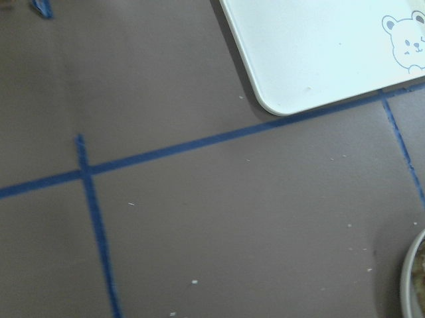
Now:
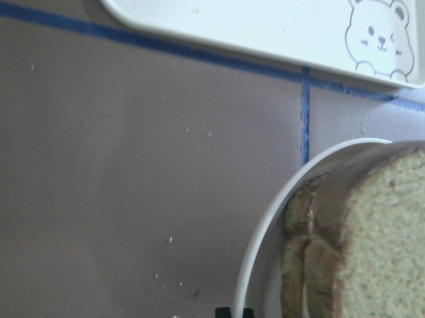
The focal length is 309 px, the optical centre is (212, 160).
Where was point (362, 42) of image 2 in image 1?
[405, 53]
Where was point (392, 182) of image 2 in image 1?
out of view
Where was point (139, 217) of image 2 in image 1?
[332, 220]
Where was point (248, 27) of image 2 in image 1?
[338, 82]
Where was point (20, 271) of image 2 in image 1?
[293, 270]
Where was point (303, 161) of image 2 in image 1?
[402, 148]
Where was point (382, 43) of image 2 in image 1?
[417, 47]
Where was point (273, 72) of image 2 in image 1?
[362, 101]
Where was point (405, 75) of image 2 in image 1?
out of view
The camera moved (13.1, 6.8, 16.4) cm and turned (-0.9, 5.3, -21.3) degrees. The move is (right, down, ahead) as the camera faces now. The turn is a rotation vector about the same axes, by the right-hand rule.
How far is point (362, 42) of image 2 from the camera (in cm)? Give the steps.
In image 1: (405, 53)
Lens distortion: small
Corrected for the turn = (405, 53) rotated by (0.9, -5.3, 21.3) degrees = (393, 122)
Disparity in y = 122 - 42 = 80 px
Pixels from centre = 122 - 160 = -38 px
Depth = (focal length * move down - pixels from centre * move ahead) / disparity = (309 * 6.8 - (-38) * 16.4) / 80 = (2101.2 - (-623.2)) / 80 = 2724.4 / 80 = 34.1 cm
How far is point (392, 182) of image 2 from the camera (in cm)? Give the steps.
In image 1: out of view, so can't triangulate
Depth by eye ≈ 14.0 cm
